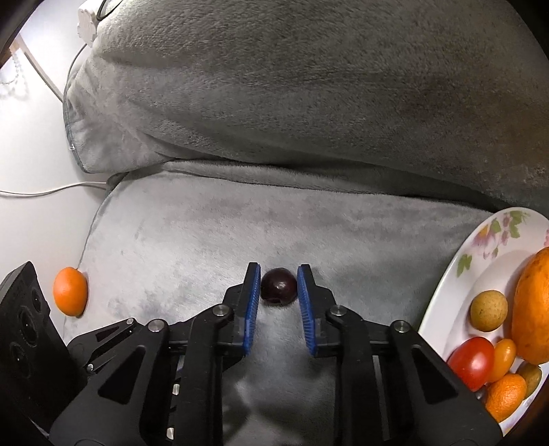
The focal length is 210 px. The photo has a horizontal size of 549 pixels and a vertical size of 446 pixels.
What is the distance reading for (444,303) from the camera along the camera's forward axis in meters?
0.073

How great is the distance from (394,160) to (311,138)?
0.051m

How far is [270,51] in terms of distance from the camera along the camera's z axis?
68 millimetres

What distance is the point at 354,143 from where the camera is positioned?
10.6 centimetres

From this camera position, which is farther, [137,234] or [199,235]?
[137,234]

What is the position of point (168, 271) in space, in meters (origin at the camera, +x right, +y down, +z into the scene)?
(-0.099, 0.050, 0.172)

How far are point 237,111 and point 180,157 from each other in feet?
0.435

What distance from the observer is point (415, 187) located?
124mm

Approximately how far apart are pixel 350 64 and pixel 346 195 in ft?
0.330

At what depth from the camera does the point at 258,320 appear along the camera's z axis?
12.8cm

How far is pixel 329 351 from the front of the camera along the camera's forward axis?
0.065 meters

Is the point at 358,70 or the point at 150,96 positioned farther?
the point at 150,96

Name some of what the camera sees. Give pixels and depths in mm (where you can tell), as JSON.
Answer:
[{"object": "orange fruit", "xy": [70, 291]}, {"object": "mango", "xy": [531, 308]}, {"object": "dark red cherry", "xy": [279, 286], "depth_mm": 120}, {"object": "plate", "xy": [470, 260]}]

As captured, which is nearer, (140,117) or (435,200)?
(435,200)

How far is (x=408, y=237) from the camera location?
0.119 m

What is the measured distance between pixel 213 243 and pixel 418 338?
0.511ft

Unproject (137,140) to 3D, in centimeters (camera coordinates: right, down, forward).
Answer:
(-17.2, -9.5, 20.9)

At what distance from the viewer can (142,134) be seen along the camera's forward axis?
7.54 inches
